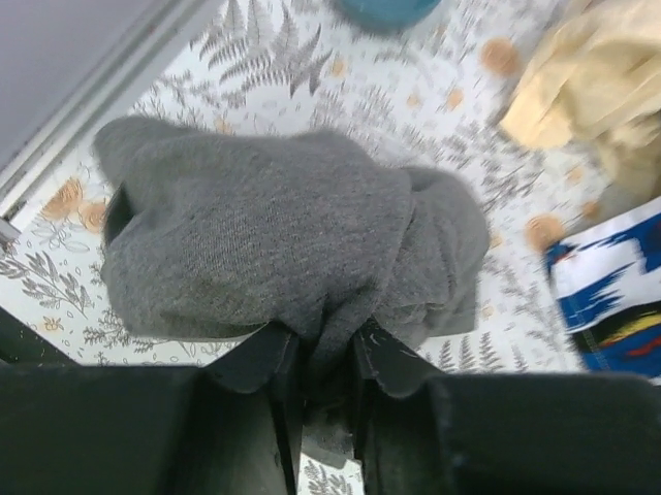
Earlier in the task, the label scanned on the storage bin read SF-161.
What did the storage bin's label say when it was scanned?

It read SF-161.

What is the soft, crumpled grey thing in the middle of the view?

It is a piece of grey knitted fabric, bunched up in the gripper.

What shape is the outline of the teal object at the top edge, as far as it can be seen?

Round

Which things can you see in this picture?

There is a bunched grey fabric held by a dark gripper, a crumpled pale yellow item, a blue, white and yellow packet-like item, part of a round teal object and a grey panel, over a surface with a leaf and flower pattern.

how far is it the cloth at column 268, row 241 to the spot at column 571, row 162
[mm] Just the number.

395

